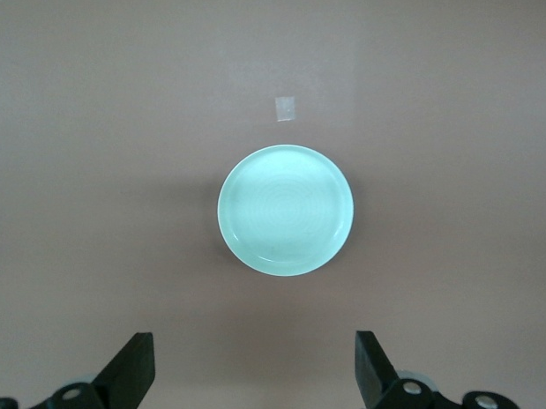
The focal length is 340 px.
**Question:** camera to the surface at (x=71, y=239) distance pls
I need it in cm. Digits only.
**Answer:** 48.3

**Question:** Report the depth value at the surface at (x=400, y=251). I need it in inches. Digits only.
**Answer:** 19.5

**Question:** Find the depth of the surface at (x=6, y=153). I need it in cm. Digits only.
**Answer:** 45.6

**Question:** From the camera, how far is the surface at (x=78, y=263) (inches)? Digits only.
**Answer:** 19.3

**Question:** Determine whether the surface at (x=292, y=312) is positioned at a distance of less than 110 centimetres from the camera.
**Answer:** Yes.

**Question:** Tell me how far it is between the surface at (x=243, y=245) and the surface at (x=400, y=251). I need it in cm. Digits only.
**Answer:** 22.9

